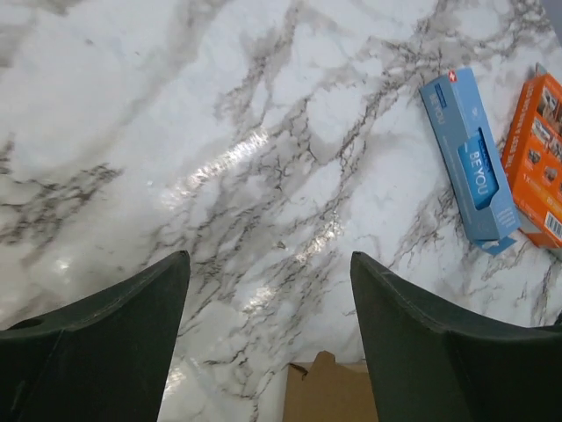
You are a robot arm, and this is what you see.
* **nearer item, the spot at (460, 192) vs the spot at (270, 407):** the spot at (270, 407)
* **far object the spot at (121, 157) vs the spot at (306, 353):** the spot at (306, 353)
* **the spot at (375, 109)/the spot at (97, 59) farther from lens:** the spot at (375, 109)
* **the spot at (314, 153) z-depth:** 27 centimeters
